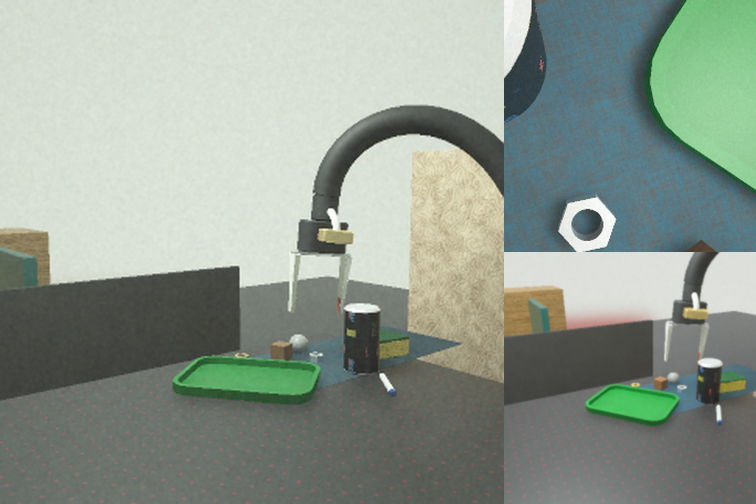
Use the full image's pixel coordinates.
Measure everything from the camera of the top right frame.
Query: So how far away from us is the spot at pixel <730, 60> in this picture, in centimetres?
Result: 24.5 centimetres
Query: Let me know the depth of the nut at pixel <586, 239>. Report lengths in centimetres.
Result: 22.6 centimetres
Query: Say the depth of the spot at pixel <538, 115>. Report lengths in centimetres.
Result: 23.3 centimetres
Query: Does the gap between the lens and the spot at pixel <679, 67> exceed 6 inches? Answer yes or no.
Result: Yes
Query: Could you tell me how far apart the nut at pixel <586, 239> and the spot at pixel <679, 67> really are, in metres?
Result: 0.102 metres
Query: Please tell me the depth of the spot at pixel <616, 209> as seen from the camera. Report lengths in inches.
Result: 9.4 inches
